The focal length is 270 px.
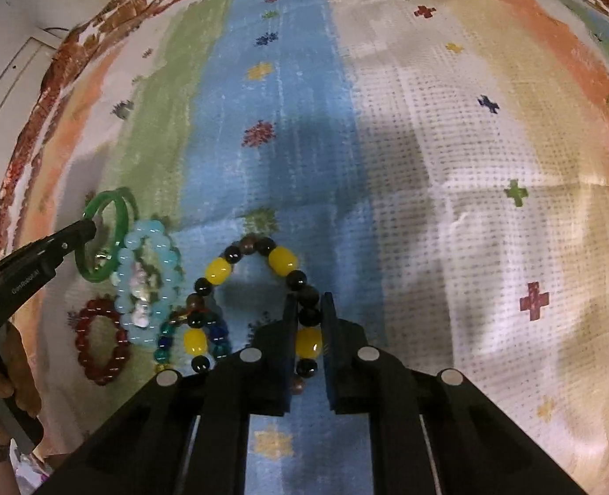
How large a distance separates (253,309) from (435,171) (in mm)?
117

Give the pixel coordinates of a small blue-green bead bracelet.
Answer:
(214, 336)

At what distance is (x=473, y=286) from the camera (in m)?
0.108

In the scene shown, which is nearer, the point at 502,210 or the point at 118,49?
the point at 502,210

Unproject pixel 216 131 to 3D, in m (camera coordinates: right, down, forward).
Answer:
(-0.061, -0.080, 0.167)

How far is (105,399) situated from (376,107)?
28.6cm

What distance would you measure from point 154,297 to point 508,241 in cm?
20.3

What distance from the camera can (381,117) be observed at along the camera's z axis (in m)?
0.136

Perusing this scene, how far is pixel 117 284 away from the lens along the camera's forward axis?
0.522 feet

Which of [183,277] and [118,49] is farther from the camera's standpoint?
[118,49]

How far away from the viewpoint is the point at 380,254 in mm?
122

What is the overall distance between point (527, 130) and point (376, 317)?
14.7cm

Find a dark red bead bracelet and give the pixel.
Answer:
[100, 340]

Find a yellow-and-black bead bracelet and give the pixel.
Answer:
(281, 258)

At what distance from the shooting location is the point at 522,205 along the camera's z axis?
0.354 feet

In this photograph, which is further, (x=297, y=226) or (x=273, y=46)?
(x=273, y=46)

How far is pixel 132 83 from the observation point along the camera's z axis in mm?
237

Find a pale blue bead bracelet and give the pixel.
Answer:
[152, 235]

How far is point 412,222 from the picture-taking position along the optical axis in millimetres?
121

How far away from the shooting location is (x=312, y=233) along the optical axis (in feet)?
0.436

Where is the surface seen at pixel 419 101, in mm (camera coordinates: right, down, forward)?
(67, -86, 132)
